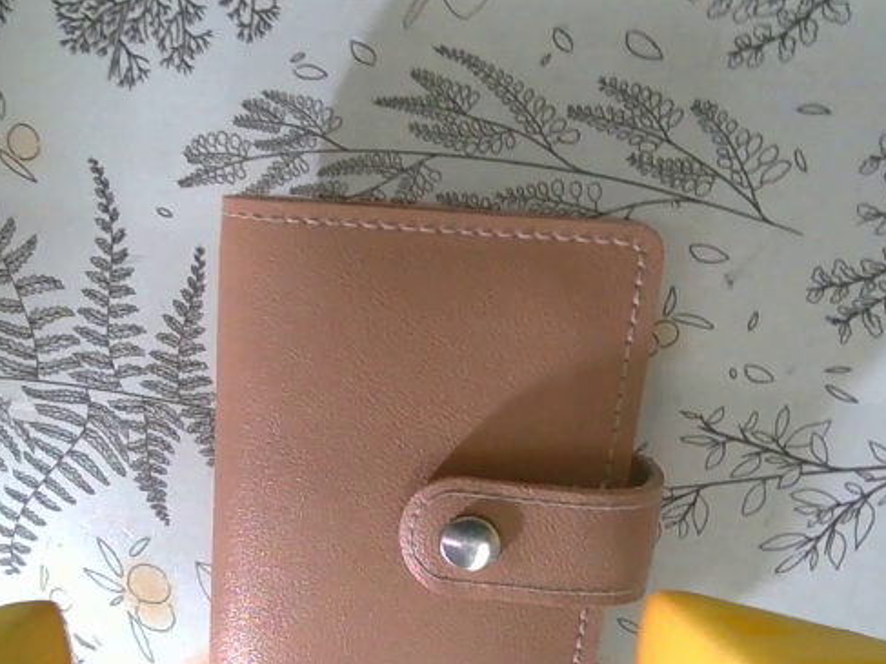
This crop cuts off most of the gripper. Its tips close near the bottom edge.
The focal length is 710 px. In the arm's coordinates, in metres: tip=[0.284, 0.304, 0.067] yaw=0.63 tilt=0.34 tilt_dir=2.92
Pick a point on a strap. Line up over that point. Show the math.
Strap: at (577, 544)
Spot straight below the gripper: (391, 537)
Error right in the image ≈ 0.031 m
Error up in the image ≈ 0.000 m
Image right, in the arm's axes = (cos(yaw), sin(yaw)) = (cos(0.63), sin(0.63)) = (0.808, 0.589)
Image up, in the arm's axes = (-sin(yaw), cos(yaw)) = (-0.589, 0.808)
Move = error right × image right + error up × image up = 0.031 × (0.808, 0.589) + 0.000 × (-0.589, 0.808) = (0.025, 0.018) m
Goal = tip + move = (0.284, 0.304) + (0.025, 0.018) = (0.309, 0.322) m
Length of the move = √(0.025² + 0.018²) = 0.031 m
Lined up before the move (within 0.02 m)? 0.031 ≥ 0.02, so no
